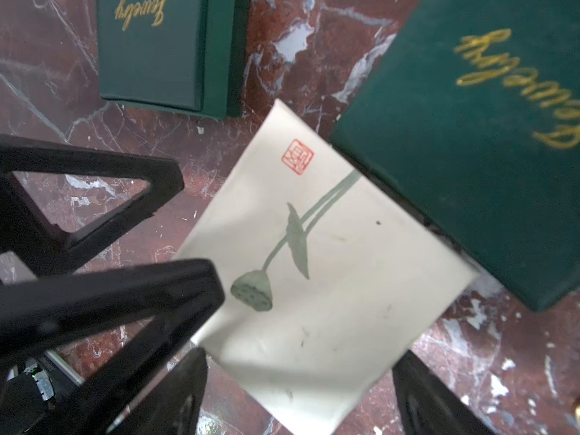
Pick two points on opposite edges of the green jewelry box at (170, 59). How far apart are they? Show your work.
Real size: about 8.7 cm
Edge pixels: (98, 59), (243, 59)
Apparent size = 243 - 98 = 145 px
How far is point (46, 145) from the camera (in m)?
0.10
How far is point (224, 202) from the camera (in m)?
0.09
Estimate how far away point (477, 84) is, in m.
0.07
